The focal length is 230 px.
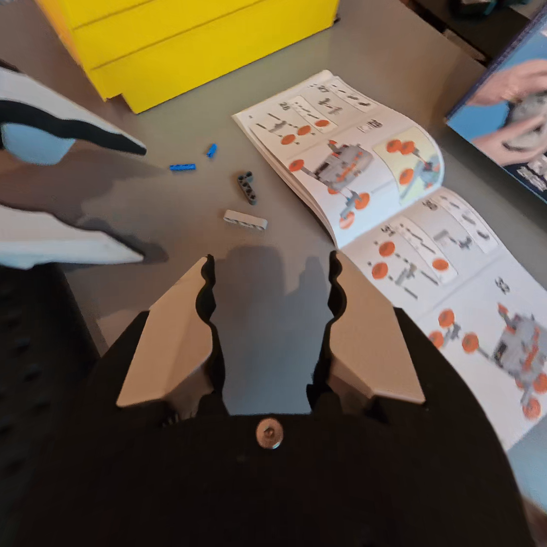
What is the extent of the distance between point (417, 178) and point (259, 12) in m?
0.226

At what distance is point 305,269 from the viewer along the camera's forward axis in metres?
0.198

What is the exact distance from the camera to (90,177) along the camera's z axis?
0.728 feet

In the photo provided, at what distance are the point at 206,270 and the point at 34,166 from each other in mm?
247

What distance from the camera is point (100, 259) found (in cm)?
13.6

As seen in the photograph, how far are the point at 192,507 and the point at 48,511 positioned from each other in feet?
0.092

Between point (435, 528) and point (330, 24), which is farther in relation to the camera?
point (330, 24)

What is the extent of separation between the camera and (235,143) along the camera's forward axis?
236 millimetres

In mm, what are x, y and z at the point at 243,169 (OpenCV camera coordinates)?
(-29, -103, 227)

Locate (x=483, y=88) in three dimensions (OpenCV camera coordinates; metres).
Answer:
(0.175, -0.155, 0.192)

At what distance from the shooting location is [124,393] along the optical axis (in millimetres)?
62

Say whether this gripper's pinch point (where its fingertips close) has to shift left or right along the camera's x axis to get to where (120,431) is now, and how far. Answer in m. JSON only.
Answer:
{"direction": "left", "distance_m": 0.034}

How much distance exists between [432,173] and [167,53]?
267 mm

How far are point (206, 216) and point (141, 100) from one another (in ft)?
0.477

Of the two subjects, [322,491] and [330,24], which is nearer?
[322,491]

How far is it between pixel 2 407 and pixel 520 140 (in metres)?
0.426

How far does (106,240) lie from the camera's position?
5.22 inches

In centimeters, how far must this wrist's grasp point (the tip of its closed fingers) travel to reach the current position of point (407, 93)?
26.5

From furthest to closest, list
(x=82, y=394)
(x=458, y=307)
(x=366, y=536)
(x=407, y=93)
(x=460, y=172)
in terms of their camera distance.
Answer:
1. (x=407, y=93)
2. (x=460, y=172)
3. (x=458, y=307)
4. (x=82, y=394)
5. (x=366, y=536)

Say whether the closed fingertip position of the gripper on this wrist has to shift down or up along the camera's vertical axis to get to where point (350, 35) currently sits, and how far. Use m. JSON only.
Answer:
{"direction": "up", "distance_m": 0.282}

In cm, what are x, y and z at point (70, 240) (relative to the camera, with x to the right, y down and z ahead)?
(-10.8, -1.8, 12.1)

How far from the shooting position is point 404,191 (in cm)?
20.5

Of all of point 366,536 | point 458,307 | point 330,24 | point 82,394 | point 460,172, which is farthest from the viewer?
point 330,24

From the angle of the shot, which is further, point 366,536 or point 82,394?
point 82,394

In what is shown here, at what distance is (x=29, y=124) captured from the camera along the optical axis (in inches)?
5.30

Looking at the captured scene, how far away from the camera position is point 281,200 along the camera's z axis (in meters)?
0.218

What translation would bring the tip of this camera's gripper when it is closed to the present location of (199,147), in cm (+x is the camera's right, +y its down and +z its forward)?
(-7.4, -11.5, 8.1)
